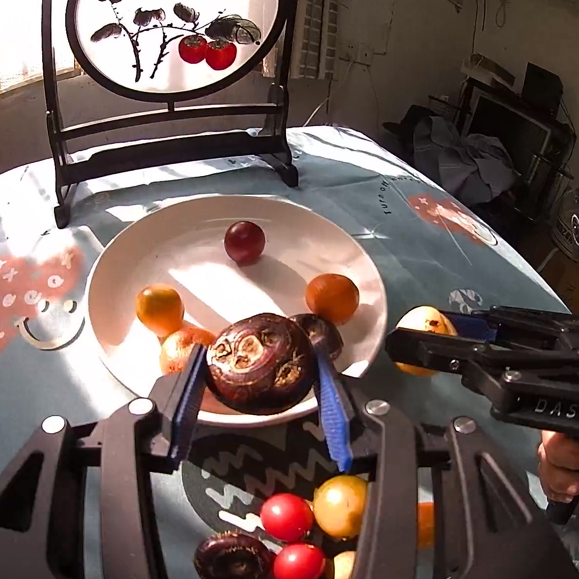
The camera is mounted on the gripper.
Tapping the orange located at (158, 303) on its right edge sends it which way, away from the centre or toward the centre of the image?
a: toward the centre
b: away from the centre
b
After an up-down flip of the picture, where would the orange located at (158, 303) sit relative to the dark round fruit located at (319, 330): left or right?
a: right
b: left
b
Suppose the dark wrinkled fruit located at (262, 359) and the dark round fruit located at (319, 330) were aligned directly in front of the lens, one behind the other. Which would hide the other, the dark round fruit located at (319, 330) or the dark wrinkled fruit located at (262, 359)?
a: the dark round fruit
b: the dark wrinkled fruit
b
